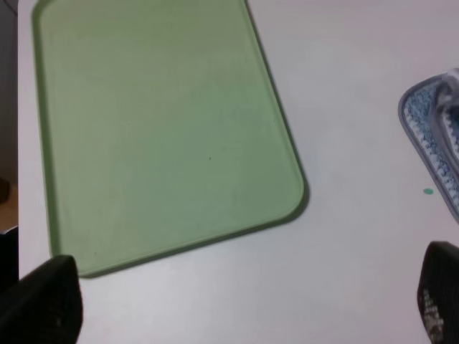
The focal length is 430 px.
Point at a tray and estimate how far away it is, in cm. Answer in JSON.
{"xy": [165, 129], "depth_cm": 48.7}
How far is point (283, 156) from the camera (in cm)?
45.0
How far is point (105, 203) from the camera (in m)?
0.468
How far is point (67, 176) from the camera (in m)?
0.488
